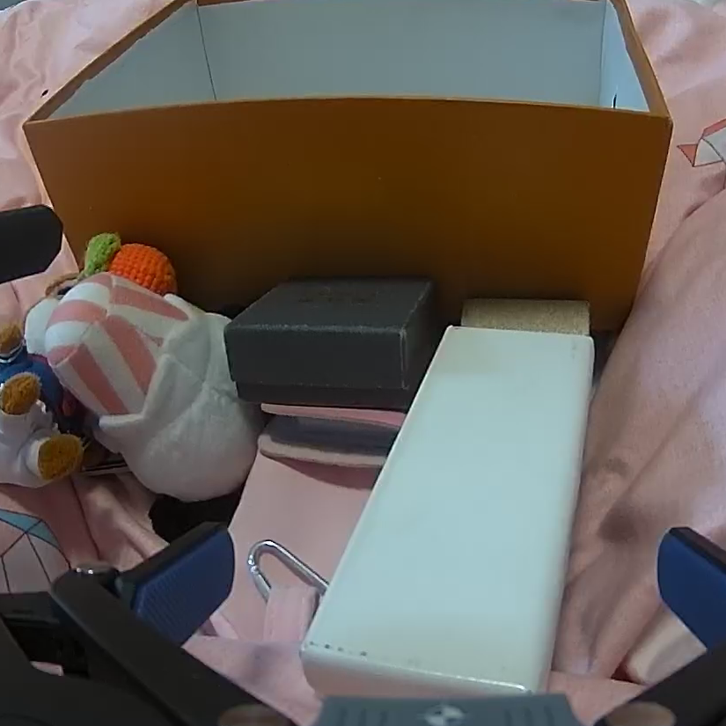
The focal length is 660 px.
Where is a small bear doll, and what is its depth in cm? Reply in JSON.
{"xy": [16, 434], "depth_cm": 23.0}
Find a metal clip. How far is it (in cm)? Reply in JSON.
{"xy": [283, 566], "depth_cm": 23.1}
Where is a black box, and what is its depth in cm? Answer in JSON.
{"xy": [326, 337], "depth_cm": 25.5}
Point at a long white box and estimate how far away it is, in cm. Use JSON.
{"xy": [476, 487], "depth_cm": 19.0}
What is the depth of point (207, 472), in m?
0.263
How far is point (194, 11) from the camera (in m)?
0.399
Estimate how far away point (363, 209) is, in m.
0.288
